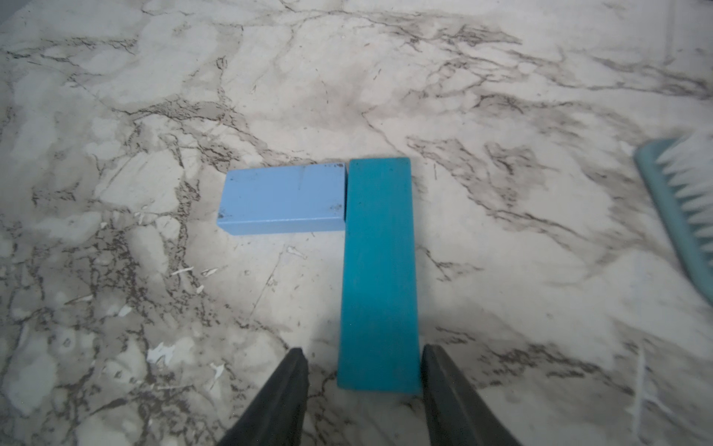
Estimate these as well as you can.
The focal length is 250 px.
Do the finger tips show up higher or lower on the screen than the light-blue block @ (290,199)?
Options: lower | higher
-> lower
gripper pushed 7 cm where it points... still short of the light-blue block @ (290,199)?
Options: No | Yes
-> No
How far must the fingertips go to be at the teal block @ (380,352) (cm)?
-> 1.2 cm
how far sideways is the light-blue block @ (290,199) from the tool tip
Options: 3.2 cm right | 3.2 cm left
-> 3.2 cm left
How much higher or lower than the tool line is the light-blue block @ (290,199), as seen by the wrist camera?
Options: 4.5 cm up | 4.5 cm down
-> 4.5 cm up
